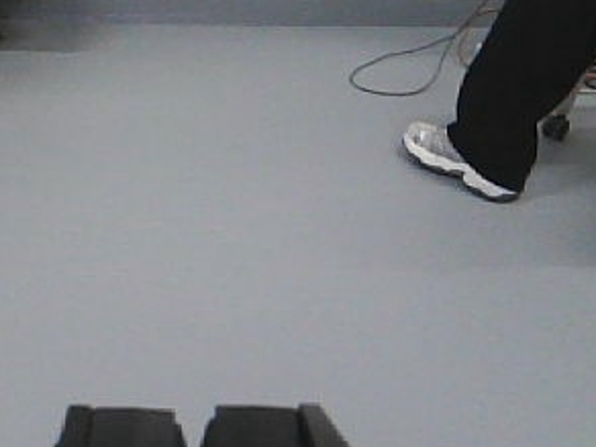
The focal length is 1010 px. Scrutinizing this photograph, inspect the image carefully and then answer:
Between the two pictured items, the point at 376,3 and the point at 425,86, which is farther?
the point at 376,3

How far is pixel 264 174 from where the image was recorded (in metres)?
2.182

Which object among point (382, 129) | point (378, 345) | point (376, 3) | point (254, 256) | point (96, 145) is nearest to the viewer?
point (378, 345)

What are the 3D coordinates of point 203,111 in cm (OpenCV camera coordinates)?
(-23.1, -27.5, 245.4)

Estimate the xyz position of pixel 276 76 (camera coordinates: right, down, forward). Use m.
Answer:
(-0.057, -0.390, 2.678)

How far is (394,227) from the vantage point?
79.80 inches

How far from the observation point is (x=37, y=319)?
1.667 metres

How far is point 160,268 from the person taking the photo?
1.833 meters

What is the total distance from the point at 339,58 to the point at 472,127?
2.483ft

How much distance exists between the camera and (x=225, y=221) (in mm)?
1998

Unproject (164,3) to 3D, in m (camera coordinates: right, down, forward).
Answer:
(-0.391, -0.649, 2.938)

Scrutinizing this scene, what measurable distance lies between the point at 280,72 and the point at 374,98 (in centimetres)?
28.3

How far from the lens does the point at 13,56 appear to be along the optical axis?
269.6 cm

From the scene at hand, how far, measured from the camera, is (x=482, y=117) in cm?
213.4

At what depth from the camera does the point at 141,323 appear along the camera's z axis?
1680mm

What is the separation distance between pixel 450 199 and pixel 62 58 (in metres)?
1.171

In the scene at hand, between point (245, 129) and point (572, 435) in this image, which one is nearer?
point (572, 435)

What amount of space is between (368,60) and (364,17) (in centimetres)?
26.5

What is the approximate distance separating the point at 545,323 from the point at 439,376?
26.2 centimetres

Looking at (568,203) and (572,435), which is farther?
(568,203)

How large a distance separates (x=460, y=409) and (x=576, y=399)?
18.8 centimetres

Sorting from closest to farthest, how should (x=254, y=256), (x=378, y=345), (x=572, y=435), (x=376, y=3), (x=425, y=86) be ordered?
(x=572, y=435)
(x=378, y=345)
(x=254, y=256)
(x=425, y=86)
(x=376, y=3)

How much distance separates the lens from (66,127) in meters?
2.324
